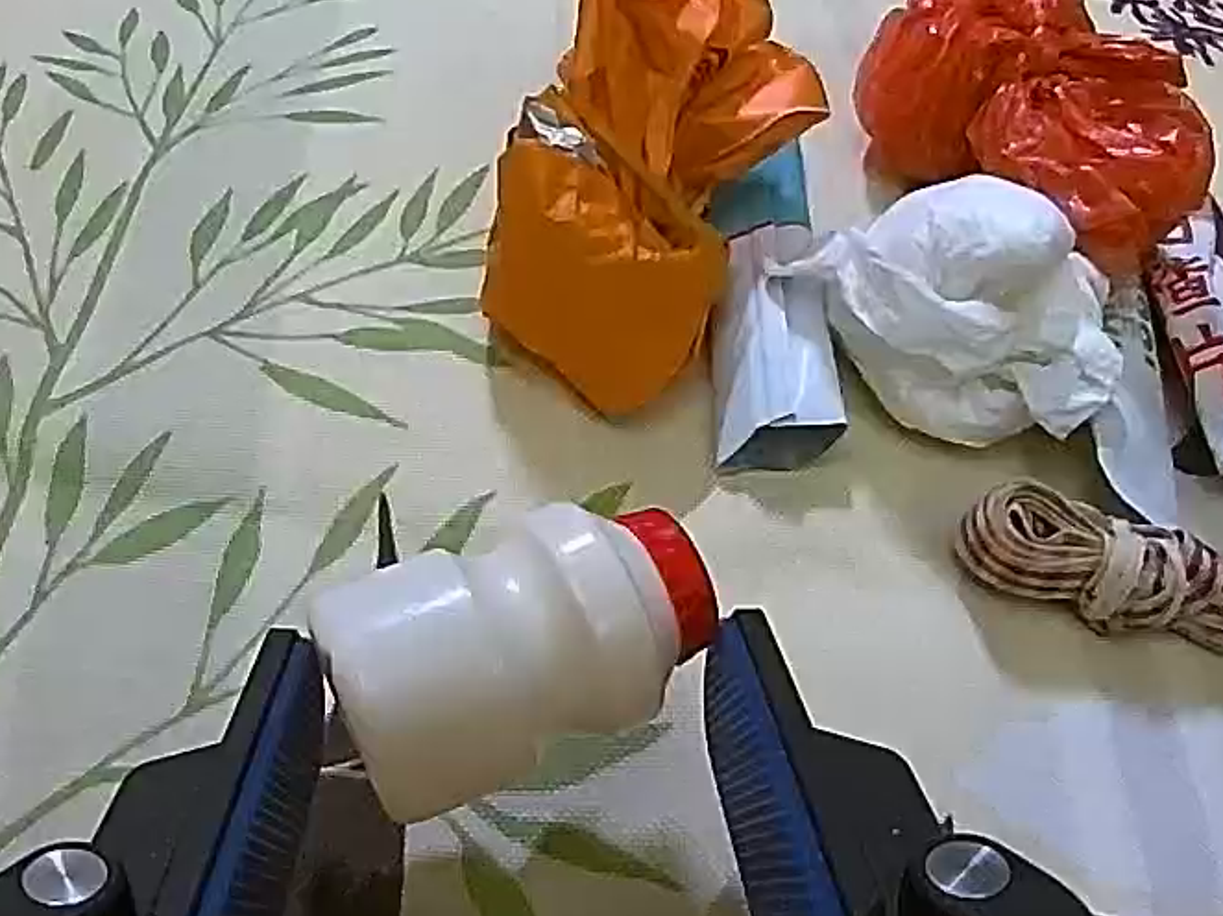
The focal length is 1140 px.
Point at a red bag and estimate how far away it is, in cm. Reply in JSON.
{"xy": [1035, 100], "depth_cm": 18.2}
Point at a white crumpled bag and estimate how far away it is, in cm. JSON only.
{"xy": [961, 303], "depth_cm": 15.7}
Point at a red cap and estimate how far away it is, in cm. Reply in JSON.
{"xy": [673, 582], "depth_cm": 11.5}
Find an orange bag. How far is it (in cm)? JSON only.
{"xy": [638, 174], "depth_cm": 17.1}
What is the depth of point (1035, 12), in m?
0.19
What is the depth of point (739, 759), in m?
0.10
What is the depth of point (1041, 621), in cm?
15.4
